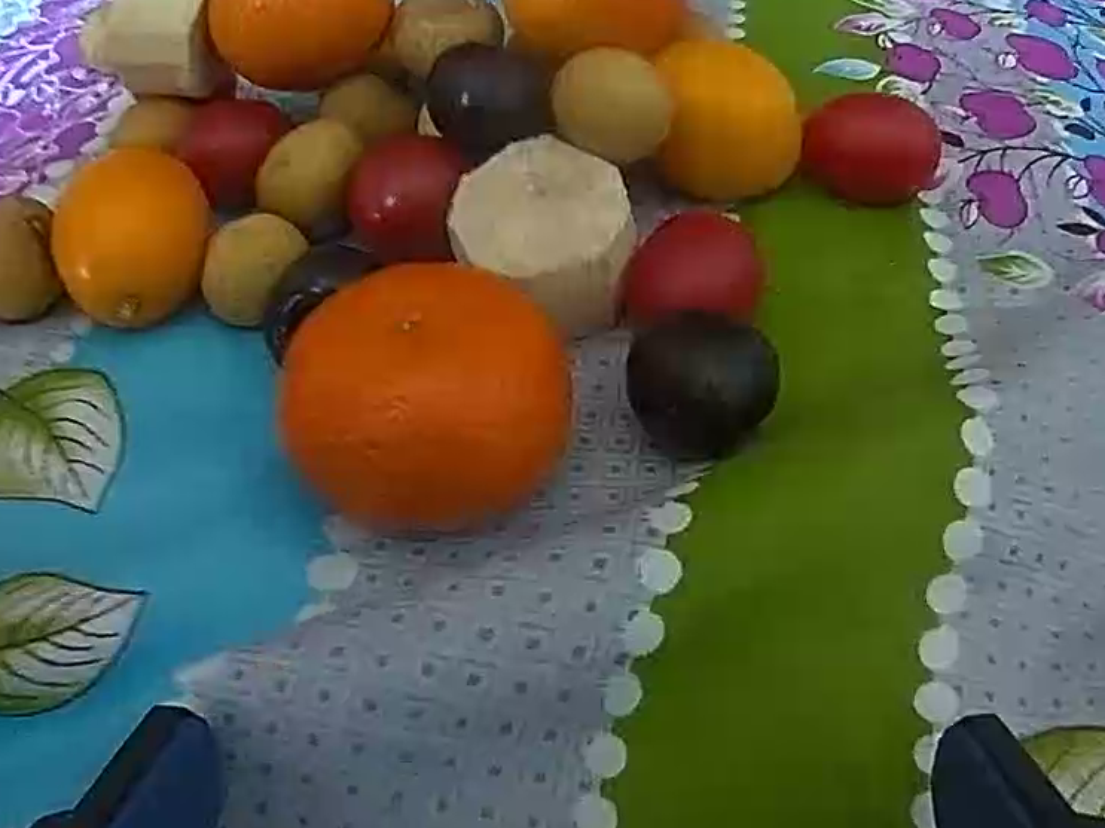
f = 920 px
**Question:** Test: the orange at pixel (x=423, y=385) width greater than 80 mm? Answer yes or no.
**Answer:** no

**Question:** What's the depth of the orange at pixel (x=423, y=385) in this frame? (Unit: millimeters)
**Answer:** It's about 131 mm away.

